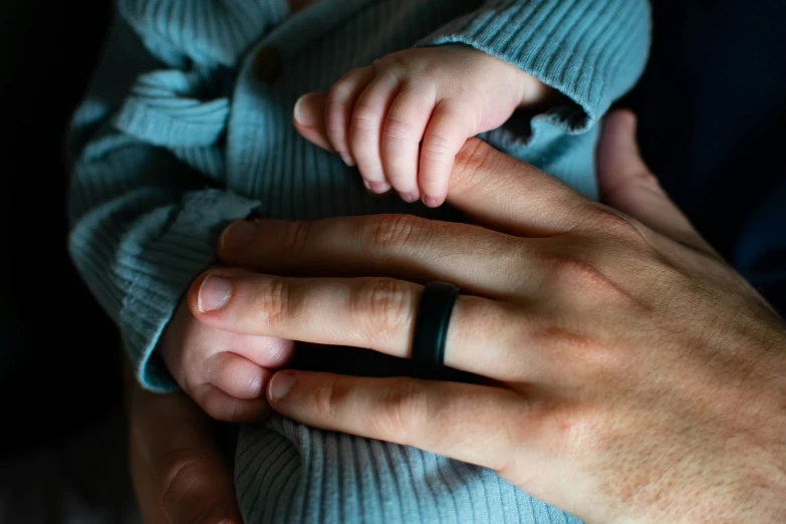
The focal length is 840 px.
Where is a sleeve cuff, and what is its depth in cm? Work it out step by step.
Pixel: (173, 276)
Edge pixels: (137, 376), (215, 190)
Apparent span = √((215 − 137)² + (376 − 190)²) = 202 px
True span ≈ 5.4 cm
Depth = focal length × true span / apparent span = 840 × 5.4 / 202 = 22.5 cm
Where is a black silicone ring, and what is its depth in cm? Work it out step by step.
Pixel: (433, 325)
Edge pixels: (424, 372), (441, 282)
Apparent span = √((441 − 424)² + (372 − 282)²) = 92 px
True span ≈ 2.1 cm
Depth = focal length × true span / apparent span = 840 × 2.1 / 92 = 19.2 cm
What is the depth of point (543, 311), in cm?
19.3
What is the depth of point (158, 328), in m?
0.218
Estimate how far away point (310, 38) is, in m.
0.256
